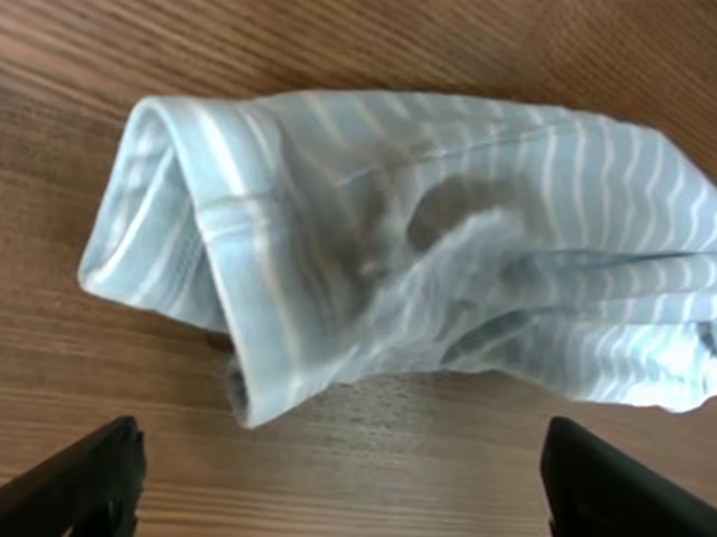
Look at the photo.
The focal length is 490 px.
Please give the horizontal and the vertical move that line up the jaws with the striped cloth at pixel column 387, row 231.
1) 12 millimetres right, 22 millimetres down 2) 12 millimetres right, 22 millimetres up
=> 2
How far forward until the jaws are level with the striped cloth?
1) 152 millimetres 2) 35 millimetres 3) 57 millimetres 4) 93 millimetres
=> 3
